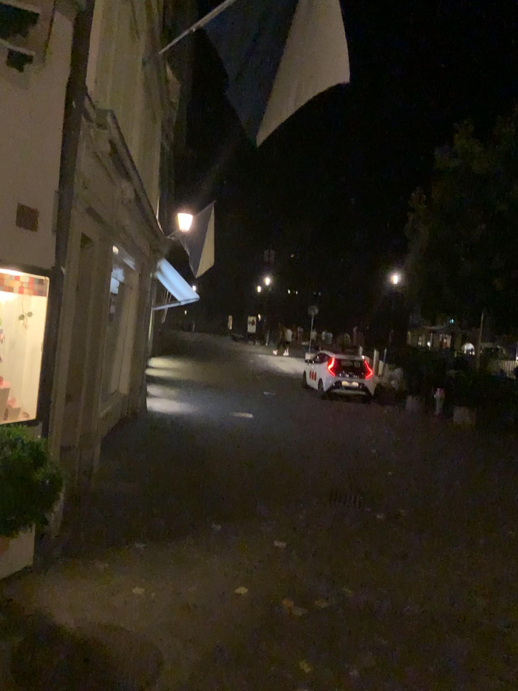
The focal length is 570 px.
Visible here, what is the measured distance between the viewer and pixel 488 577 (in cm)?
437

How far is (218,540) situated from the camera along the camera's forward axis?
15.2 ft

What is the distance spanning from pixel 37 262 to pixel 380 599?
3120 mm

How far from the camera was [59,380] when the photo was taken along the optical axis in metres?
4.28

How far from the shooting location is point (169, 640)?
302cm

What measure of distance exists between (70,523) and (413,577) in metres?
2.70

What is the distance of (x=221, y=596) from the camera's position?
3602mm

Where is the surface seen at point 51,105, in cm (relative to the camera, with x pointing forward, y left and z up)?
(357, 128, 144)

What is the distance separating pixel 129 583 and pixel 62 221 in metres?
2.37

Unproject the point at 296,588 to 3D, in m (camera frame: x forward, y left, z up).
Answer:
(3.84, -0.26, -1.68)

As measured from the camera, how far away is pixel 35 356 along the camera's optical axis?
3727mm

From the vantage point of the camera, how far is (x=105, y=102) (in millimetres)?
4648

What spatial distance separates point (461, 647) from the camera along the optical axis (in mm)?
3281

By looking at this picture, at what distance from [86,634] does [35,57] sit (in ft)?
10.4

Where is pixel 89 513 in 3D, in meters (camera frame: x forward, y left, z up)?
(4.93, 1.45, -1.50)

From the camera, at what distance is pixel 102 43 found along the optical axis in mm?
4566
